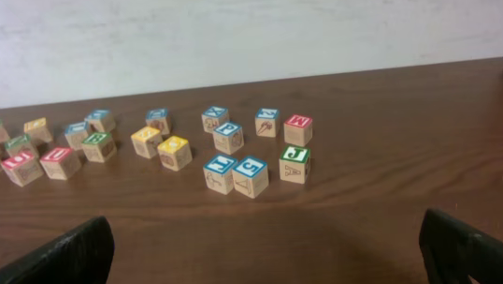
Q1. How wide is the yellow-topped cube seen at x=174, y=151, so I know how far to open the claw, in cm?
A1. 3.9 cm or so.

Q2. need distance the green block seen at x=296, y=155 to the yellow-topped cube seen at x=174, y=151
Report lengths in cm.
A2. Close to 15.1 cm.

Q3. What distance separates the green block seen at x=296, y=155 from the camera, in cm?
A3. Estimated at 35.0 cm.

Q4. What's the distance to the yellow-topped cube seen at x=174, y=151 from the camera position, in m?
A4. It's 0.377 m away.

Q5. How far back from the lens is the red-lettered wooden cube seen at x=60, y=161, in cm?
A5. Roughly 38.0 cm from the viewpoint.

